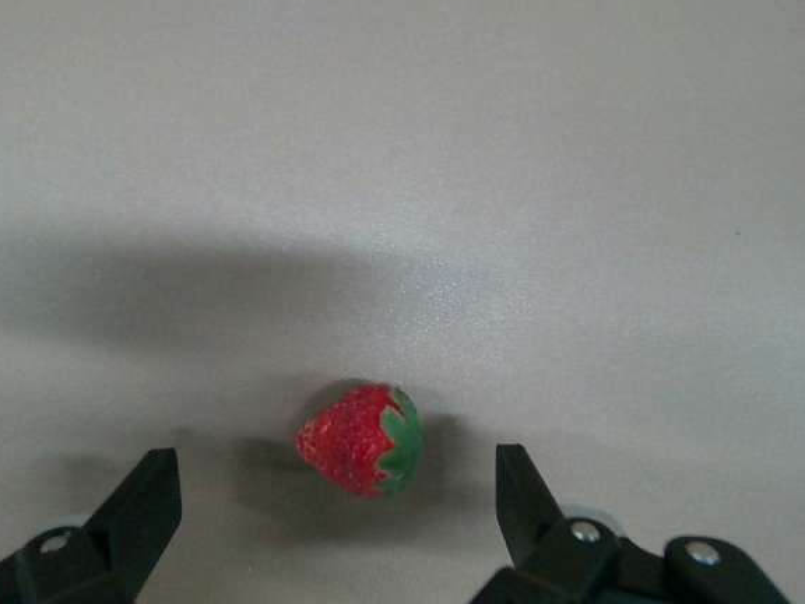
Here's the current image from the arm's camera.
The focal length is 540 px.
[INFO] the red strawberry physical width: 0.03 m
[INFO] the red strawberry z distance from camera: 0.15 m
